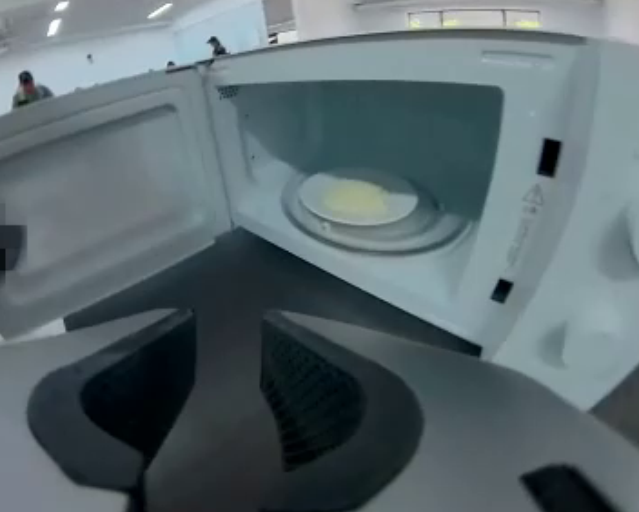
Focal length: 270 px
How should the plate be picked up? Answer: Grip it gently by the rim and keep it level so the food doesn't slide off.
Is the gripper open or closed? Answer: It's open.
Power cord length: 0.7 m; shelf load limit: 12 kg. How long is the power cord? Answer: 0.7 m
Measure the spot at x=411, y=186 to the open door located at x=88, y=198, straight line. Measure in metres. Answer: 0.418 meters
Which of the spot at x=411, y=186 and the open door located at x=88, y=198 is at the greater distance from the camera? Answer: the spot at x=411, y=186
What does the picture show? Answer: A gripper's two dark-padded jaws face a white microwave with its door ajar and a plate of pale yellow food inside, with people in the background.
